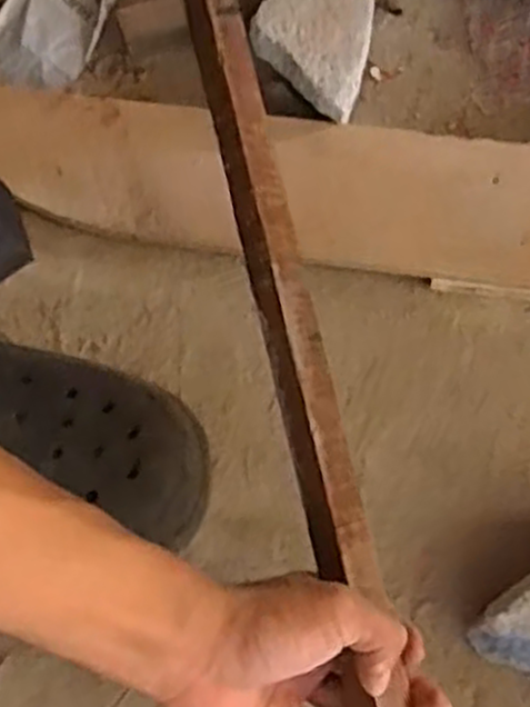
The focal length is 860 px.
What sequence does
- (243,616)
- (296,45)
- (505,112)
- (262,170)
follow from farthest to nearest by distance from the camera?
(505,112), (296,45), (262,170), (243,616)

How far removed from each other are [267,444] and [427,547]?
0.118m

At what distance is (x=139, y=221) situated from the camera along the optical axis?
0.582 m

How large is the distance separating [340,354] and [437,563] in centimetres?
14.4

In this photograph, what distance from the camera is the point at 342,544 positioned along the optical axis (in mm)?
430

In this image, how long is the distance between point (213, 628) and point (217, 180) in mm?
304

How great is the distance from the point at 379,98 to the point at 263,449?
0.912 feet

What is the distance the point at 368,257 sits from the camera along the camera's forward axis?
57.9cm

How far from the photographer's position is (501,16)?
0.634 meters

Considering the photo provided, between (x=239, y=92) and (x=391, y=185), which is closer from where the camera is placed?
(x=239, y=92)

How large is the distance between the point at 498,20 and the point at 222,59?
276 mm

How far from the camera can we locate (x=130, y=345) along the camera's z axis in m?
0.581

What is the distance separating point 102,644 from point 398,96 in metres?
0.443

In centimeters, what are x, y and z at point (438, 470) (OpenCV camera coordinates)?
(11.1, 7.4, 55.5)

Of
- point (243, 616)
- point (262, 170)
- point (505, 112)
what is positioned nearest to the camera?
point (243, 616)

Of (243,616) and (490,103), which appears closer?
(243,616)

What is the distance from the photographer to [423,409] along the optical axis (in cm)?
56.6

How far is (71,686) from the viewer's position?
52.6cm

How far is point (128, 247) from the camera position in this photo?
0.599 m

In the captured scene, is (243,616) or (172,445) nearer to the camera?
(243,616)

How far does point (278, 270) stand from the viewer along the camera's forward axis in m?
0.448

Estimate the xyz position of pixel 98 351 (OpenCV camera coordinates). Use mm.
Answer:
(-111, -2, 581)

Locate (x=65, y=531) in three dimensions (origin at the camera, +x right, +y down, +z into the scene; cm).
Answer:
(-8.1, 7.1, 35.7)
